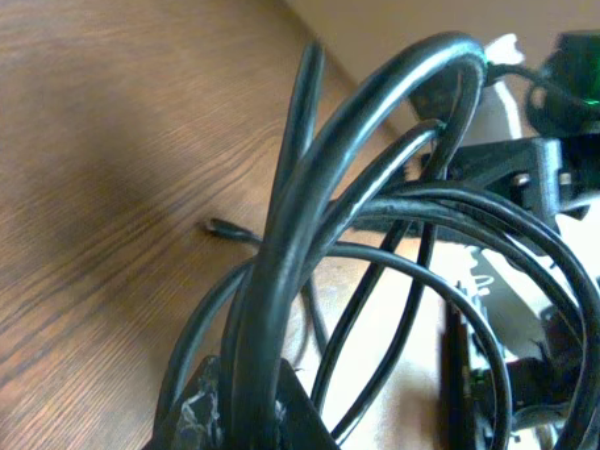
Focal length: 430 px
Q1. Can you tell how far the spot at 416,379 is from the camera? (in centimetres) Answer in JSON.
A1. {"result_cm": 43.9}

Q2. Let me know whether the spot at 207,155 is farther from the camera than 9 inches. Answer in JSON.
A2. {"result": true}

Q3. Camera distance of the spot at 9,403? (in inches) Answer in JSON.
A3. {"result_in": 6.9}

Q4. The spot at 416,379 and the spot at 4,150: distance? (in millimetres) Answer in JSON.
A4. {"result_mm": 407}

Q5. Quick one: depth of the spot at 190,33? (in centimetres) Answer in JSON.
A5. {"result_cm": 48.4}

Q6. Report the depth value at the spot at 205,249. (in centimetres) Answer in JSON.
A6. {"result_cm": 31.7}

